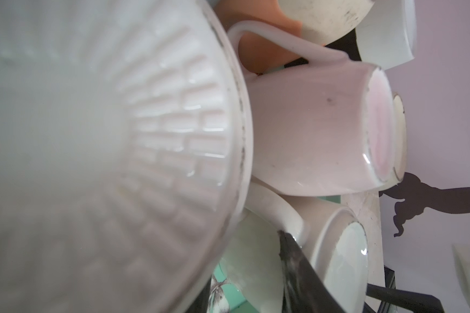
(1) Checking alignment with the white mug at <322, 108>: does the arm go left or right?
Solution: Right.
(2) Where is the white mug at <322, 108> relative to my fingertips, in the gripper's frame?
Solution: Right by 0.037 m, up by 0.063 m, forward by 0.022 m.
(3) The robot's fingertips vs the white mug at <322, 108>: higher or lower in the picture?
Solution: Lower.
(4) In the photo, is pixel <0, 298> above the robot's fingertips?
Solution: No.
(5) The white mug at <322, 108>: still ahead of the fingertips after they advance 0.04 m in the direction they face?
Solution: No.
